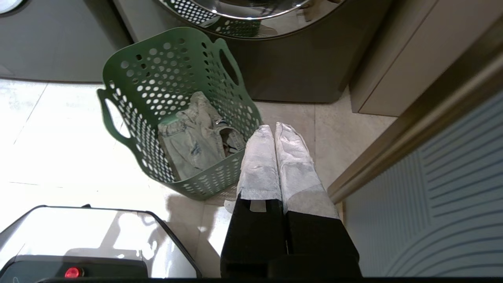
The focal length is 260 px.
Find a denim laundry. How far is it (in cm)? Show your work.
Location: (198, 138)
Endpoints: (164, 150), (223, 118)
Apparent size = sqrt((223 - 164)^2 + (150 - 118)^2) = 67 px
True size ≈ 21.2 cm
Distance = focal length * true size / apparent size = 260 * 21.2 / 67 = 82.3 cm
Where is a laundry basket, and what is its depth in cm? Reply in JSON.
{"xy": [170, 66], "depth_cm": 72.8}
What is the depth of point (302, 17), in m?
0.571
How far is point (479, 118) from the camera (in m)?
0.259
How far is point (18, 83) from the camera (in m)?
0.937
